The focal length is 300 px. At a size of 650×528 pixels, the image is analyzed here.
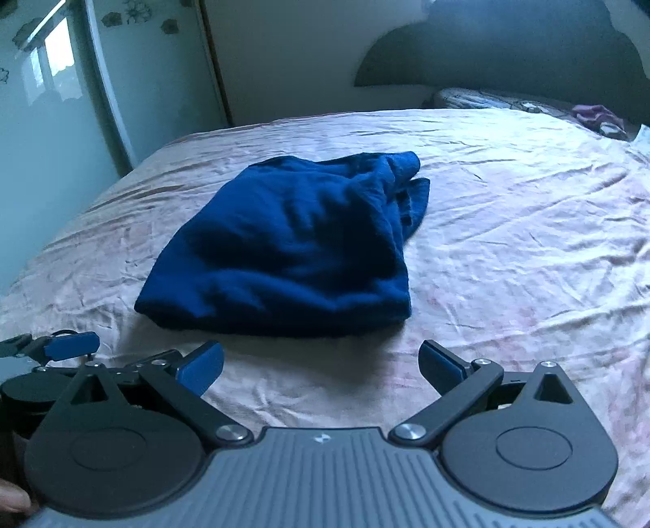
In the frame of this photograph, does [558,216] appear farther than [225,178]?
No

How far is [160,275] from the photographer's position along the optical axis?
0.21 m

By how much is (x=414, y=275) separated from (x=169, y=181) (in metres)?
0.47

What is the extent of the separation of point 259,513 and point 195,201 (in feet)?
1.39

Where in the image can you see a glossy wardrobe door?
(53,102)

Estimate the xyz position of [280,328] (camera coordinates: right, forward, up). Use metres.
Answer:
(-0.028, 0.192, -0.037)

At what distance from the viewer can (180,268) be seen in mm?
221

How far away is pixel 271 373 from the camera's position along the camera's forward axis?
0.18 metres

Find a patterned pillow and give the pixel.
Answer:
(488, 100)

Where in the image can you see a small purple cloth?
[597, 114]

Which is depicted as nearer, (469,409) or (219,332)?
(469,409)

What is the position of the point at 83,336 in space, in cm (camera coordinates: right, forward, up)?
(-19.7, 18.7, -5.3)

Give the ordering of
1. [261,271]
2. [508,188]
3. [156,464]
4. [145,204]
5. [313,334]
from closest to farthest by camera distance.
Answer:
1. [156,464]
2. [313,334]
3. [261,271]
4. [508,188]
5. [145,204]

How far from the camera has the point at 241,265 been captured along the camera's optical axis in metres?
0.23

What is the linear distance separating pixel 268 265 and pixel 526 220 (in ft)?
0.83

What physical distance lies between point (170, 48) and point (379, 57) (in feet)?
3.24

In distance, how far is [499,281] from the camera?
0.20 metres

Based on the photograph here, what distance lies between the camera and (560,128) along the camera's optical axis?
1.591ft

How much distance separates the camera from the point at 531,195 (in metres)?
0.28

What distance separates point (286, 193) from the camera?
0.27 metres

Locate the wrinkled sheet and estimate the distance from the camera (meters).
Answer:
(528, 244), 0.226 meters
